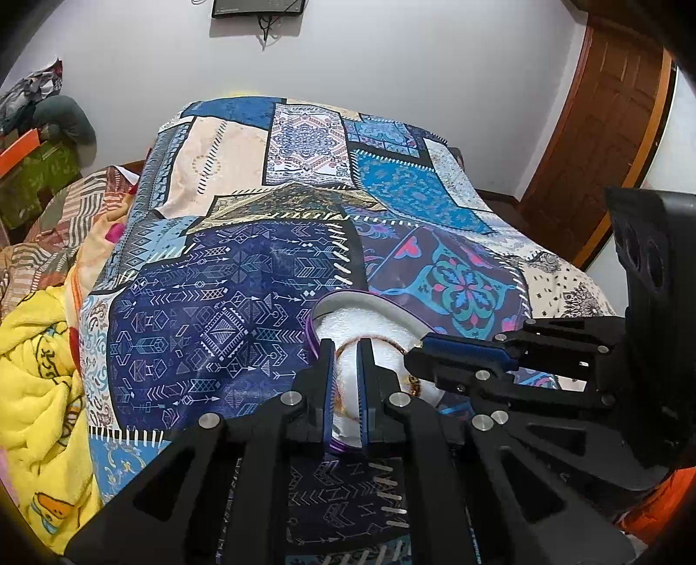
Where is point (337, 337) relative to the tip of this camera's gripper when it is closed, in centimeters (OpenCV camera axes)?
(-0.7, 0.1, 3.6)

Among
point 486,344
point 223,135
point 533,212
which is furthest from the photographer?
point 533,212

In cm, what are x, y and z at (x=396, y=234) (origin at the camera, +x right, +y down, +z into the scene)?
(4.6, -4.4, 25.2)

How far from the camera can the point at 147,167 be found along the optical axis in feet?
1.11

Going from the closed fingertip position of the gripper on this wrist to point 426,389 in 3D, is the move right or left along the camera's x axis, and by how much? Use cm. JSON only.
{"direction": "right", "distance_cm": 4.8}

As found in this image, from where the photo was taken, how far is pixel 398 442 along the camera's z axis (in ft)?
0.21

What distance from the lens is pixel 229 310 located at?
6.42 inches

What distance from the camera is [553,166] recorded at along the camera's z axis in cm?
145.0

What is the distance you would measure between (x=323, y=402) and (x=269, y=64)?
53.73 inches

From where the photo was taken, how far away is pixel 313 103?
1.958ft

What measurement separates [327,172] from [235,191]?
0.610 ft

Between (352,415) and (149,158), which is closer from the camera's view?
(352,415)

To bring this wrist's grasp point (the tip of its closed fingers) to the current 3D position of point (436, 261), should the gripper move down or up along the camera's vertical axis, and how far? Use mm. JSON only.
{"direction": "up", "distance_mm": 52}

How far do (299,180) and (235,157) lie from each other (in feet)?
0.44

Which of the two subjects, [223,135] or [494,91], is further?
[494,91]

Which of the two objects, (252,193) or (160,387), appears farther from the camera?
(252,193)

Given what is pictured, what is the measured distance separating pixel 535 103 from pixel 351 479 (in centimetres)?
223.7

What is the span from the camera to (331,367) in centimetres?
10.0

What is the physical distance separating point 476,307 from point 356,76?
132.0cm

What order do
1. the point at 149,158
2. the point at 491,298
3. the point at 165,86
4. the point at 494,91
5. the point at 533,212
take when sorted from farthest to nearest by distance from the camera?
the point at 533,212 → the point at 494,91 → the point at 165,86 → the point at 149,158 → the point at 491,298

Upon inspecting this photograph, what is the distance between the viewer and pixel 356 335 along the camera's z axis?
0.17 m

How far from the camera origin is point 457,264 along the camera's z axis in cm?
25.3

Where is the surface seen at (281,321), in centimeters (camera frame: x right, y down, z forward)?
(-4.6, 2.8, 17.6)

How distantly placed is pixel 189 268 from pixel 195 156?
1.057 feet

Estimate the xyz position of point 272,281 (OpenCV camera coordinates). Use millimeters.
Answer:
(-55, 1, 186)

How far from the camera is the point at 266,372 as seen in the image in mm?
157

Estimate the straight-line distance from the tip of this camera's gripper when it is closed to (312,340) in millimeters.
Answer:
26
